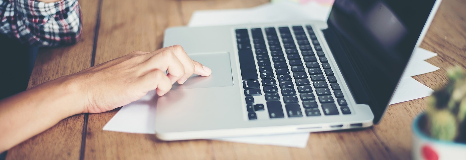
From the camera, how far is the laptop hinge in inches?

The camera is 16.8 inches from the laptop hinge.

